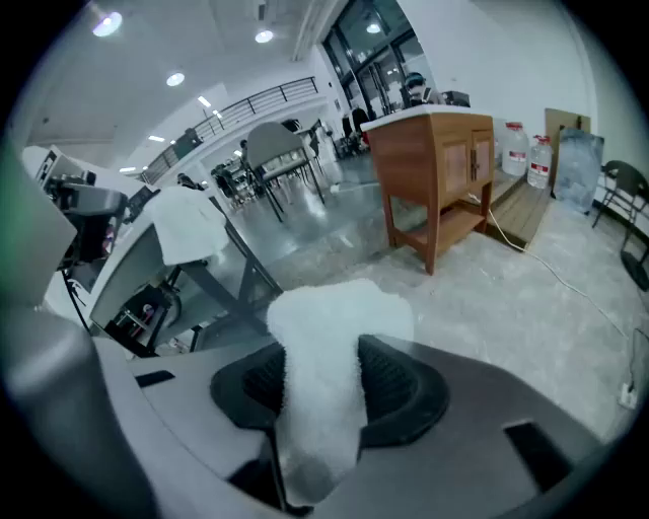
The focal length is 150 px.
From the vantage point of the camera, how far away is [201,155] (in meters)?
4.064

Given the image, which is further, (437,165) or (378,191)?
(378,191)

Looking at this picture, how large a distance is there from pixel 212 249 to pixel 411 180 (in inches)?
30.07

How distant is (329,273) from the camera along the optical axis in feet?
3.318

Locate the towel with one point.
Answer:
(326, 345)

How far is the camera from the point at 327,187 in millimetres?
1874

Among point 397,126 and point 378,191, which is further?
point 378,191

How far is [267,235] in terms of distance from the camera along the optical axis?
124.2cm

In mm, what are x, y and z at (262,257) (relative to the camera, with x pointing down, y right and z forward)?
(4, -418, 942)

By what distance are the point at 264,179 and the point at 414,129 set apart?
48.80 inches

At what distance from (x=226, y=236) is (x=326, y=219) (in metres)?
0.734

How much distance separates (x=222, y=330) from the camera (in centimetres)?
73.8

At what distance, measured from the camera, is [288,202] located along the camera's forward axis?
189.3 centimetres

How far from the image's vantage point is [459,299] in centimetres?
58.6

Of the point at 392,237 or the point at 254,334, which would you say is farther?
the point at 392,237

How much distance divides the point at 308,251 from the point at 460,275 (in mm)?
869

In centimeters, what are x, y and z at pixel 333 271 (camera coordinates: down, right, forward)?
(9.3, 4.2, 101.3)

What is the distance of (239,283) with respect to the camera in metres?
0.493
